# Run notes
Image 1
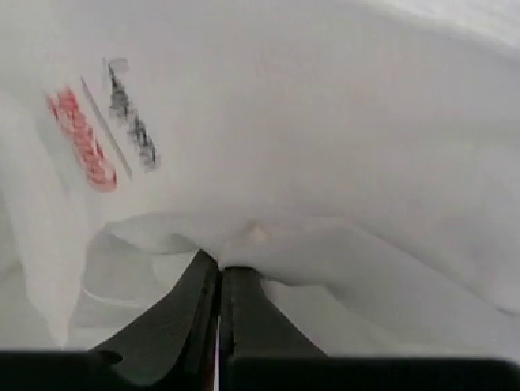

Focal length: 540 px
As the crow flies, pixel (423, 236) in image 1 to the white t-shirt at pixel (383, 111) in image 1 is 6.8 cm.
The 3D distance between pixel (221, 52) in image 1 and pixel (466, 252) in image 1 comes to 16.5 cm.
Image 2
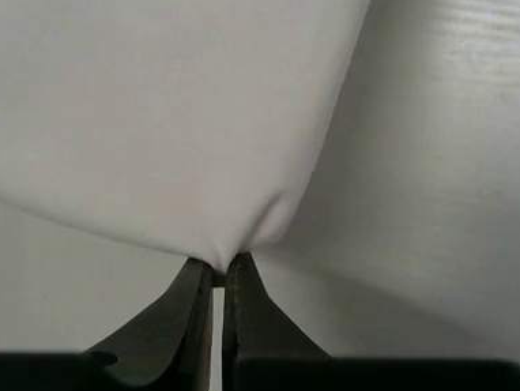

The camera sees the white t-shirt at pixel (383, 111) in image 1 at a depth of 27.1 cm.
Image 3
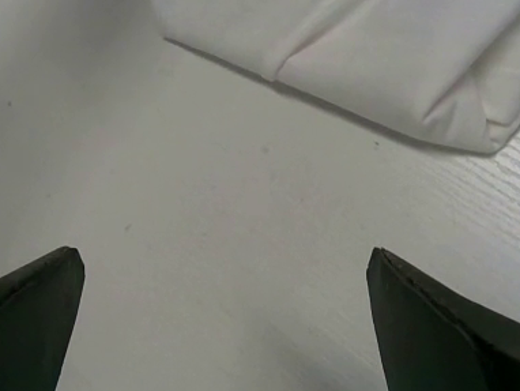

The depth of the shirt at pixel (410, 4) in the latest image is 26.2 cm.
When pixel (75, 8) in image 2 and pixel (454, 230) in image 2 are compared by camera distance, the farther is pixel (75, 8) in image 2.
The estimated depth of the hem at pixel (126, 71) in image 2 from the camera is 21.6 cm.
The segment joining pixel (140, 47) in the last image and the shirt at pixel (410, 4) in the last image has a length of 21.7 cm.
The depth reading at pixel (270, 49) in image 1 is 27.9 cm.
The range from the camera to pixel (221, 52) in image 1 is 28.5 cm.
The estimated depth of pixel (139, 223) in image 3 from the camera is 37.6 cm.
